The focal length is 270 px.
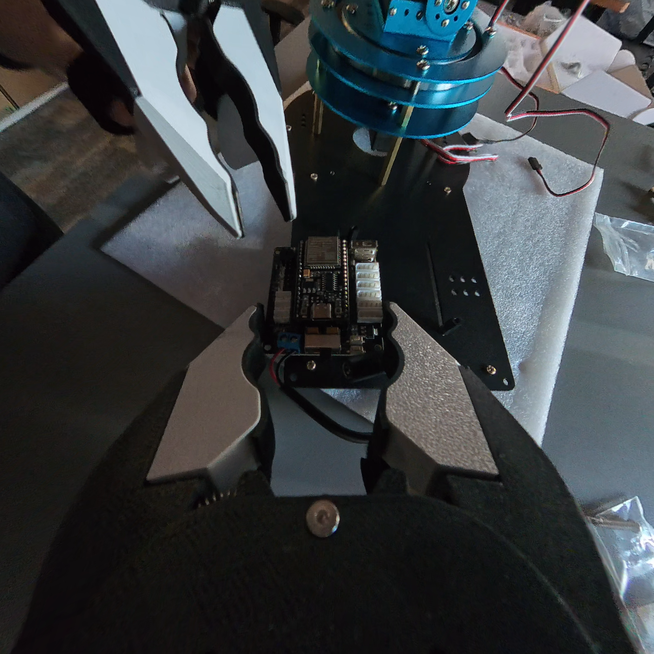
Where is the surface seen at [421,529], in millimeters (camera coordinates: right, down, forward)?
(17, 36, 49)

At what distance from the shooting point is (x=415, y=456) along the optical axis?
65mm

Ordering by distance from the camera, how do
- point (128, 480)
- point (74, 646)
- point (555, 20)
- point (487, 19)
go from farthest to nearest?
point (555, 20) → point (487, 19) → point (128, 480) → point (74, 646)

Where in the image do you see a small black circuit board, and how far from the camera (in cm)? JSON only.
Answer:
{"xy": [327, 300], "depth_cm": 13.3}

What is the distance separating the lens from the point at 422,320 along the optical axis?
166mm

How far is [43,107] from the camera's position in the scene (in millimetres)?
1660

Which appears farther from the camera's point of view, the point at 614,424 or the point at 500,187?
the point at 500,187

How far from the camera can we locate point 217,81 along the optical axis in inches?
5.78

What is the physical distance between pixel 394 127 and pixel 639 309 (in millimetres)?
219

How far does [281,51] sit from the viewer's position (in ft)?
0.93

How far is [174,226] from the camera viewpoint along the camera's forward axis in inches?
7.19

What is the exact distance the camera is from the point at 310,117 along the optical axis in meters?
0.23

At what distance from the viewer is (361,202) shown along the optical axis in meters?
0.20

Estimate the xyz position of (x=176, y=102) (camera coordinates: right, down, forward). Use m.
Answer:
(-0.065, -0.098, 0.119)

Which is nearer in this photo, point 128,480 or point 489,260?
point 128,480

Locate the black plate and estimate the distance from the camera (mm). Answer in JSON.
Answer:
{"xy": [470, 254], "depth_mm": 190}

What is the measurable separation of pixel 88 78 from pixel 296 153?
0.403 ft

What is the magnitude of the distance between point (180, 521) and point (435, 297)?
16.6cm

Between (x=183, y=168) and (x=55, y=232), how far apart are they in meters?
0.16

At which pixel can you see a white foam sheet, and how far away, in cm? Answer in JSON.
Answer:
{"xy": [530, 283], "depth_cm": 19.5}
